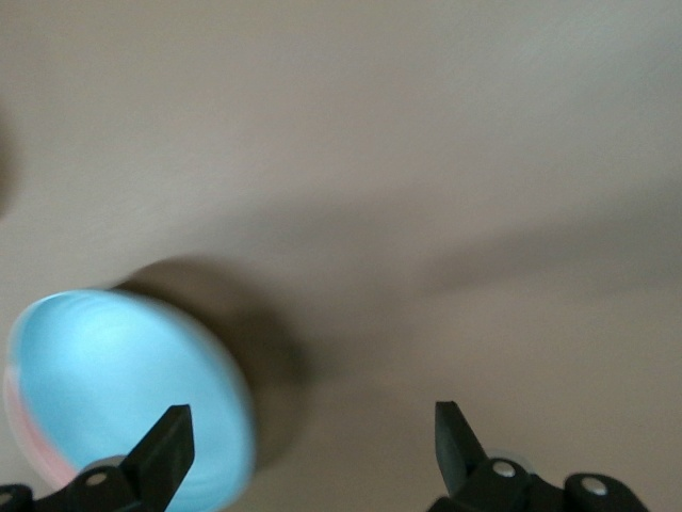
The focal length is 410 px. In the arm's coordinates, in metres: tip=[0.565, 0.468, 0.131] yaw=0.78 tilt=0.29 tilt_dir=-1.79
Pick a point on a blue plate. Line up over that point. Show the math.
Blue plate: pixel (118, 405)
Spot straight below the gripper: (373, 293)
Error right in the picture ≈ -0.200 m
Error up in the picture ≈ -0.099 m
Picture right, in the arm's axes = (cos(yaw), sin(yaw)) = (cos(0.78), sin(0.78)) = (0.711, 0.703)
Picture up, in the arm's axes = (-sin(yaw), cos(yaw)) = (-0.703, 0.711)
Move = error right × picture right + error up × picture up = -0.200 × (0.711, 0.703) + (-0.099) × (-0.703, 0.711) = (-0.073, -0.211) m
Goal = tip + move = (0.565, 0.468) + (-0.073, -0.211) = (0.492, 0.257) m
Distance to move = √((-0.073)² + (-0.211)²) = 0.223 m
Lined up already (within 0.02 m)? 0.223 ≥ 0.02, so no
